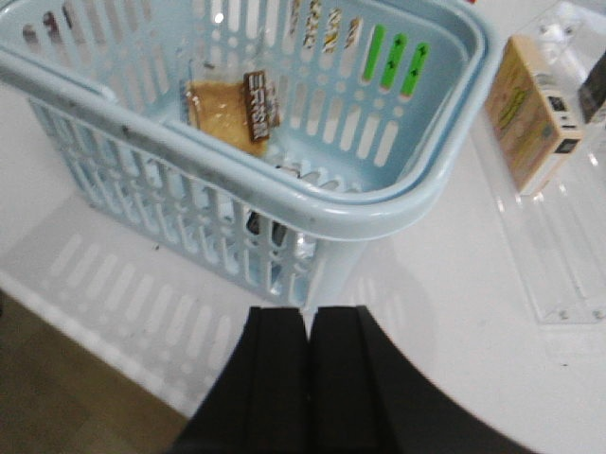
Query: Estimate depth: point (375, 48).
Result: 39.5 cm
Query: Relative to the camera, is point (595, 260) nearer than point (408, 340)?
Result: no
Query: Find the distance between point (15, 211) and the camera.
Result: 42.0 cm
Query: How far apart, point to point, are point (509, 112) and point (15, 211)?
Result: 49.7 cm
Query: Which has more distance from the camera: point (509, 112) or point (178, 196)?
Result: point (509, 112)
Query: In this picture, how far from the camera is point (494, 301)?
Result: 41.6 cm
